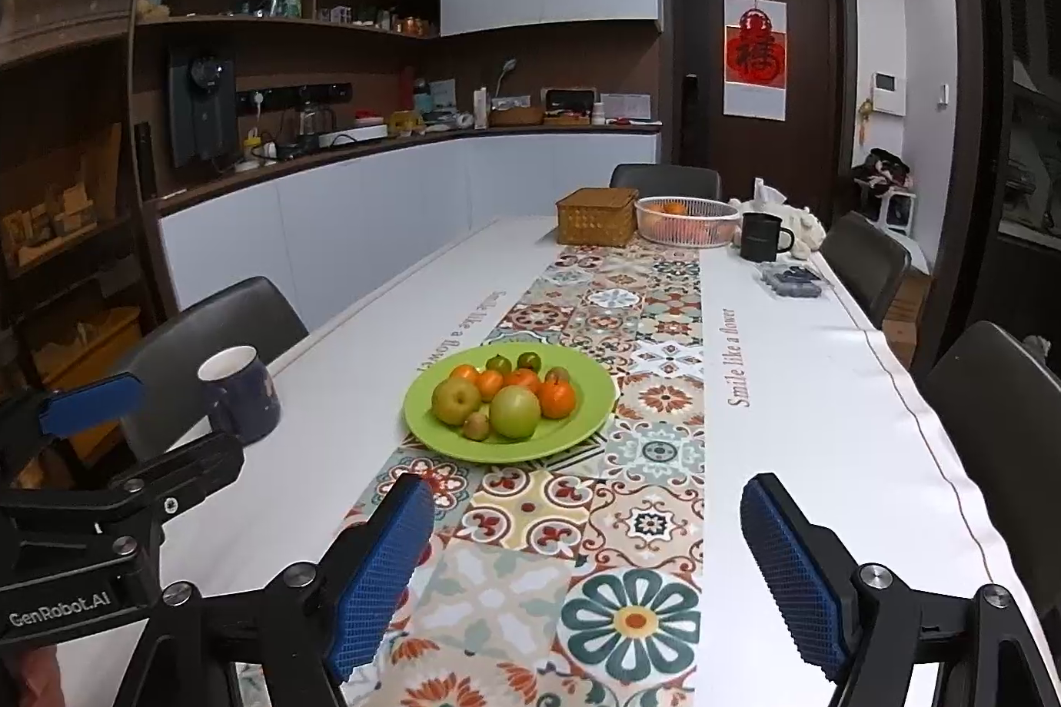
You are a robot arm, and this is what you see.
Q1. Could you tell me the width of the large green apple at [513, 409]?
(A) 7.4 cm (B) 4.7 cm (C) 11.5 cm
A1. (B)

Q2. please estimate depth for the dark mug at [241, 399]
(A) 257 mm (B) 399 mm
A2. (B)

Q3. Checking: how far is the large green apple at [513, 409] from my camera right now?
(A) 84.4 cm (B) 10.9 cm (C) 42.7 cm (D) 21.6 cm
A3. (C)

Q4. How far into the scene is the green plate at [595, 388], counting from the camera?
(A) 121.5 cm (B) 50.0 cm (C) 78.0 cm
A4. (B)

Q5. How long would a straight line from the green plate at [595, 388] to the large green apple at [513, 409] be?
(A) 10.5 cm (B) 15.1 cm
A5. (A)

